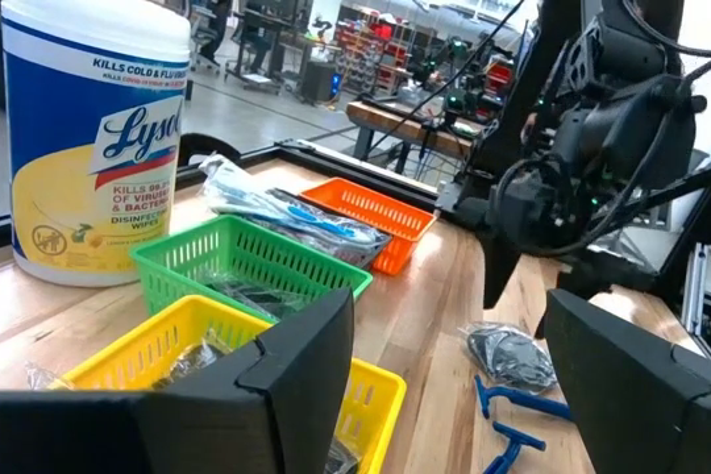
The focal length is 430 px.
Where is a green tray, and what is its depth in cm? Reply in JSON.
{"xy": [229, 245], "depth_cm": 40.2}
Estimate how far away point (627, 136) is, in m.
0.293
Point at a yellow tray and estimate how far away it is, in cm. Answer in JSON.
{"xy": [132, 362], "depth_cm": 23.7}
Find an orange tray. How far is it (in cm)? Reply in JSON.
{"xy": [352, 199], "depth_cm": 61.0}
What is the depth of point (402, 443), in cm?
29.4
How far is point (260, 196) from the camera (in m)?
0.416
